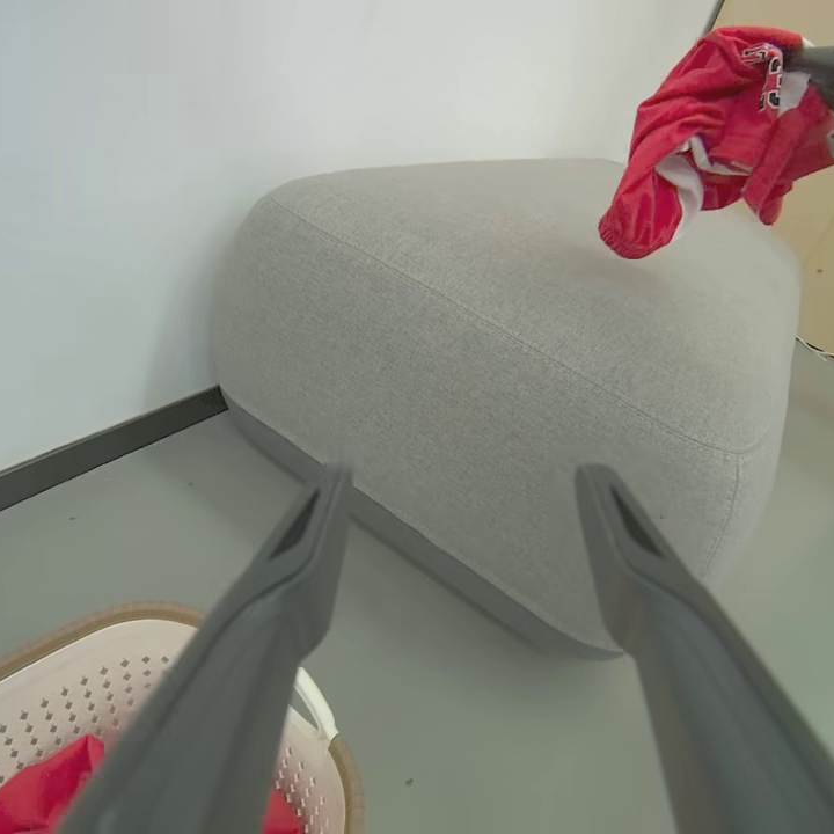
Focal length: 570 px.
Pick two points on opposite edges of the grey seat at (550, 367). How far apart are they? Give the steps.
Physical size ≈ 50.8 cm
Edges: (284, 185), (760, 512)
Apparent size = √((760 - 284)² + (512 - 185)²) = 577 px
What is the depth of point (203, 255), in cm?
59.0
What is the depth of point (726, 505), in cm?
42.8
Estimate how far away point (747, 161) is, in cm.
43.0
